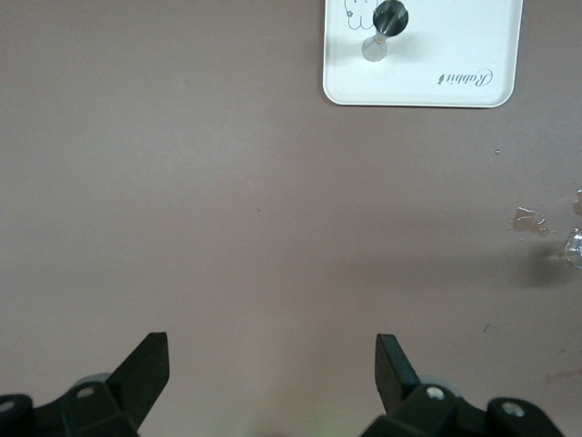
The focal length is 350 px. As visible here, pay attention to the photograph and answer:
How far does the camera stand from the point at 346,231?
62.0cm

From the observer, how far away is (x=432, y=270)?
0.623 metres

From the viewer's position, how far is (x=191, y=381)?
673 mm

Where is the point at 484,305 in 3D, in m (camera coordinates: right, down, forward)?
(0.341, 0.149, 0.628)

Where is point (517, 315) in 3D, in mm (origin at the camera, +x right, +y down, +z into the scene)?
(402, 167, 628)

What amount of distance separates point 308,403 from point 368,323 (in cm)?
19.6

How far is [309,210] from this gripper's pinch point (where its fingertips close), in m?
0.463

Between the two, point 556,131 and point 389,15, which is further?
point 556,131

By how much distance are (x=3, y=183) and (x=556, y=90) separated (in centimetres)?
96.8

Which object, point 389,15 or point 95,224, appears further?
point 95,224

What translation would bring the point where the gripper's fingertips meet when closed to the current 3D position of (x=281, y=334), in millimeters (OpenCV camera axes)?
(-13, 145, 488)

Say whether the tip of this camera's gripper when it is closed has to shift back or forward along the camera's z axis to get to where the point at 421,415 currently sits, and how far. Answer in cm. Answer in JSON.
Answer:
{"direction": "back", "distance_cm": 6.9}

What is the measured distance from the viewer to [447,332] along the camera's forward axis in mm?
637

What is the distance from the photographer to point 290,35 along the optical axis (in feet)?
1.898

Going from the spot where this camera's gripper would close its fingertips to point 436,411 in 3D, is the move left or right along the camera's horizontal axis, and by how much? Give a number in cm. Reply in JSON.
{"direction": "right", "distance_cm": 5.0}

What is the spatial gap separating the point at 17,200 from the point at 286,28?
568 millimetres

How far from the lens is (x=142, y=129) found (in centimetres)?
61.0

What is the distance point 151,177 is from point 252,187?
7.10 inches

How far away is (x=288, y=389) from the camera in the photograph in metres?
0.666

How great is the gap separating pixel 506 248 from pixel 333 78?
16.49 inches

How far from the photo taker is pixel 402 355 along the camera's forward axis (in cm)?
12.8

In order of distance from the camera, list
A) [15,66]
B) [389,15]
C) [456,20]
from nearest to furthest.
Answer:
[389,15], [456,20], [15,66]

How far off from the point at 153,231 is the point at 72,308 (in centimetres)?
22.2

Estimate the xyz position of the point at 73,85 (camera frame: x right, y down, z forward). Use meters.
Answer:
(-0.382, -0.237, 0.604)

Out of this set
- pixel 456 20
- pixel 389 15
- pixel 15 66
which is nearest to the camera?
pixel 389 15

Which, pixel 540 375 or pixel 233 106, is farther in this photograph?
pixel 540 375

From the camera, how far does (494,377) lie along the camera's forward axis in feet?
2.116
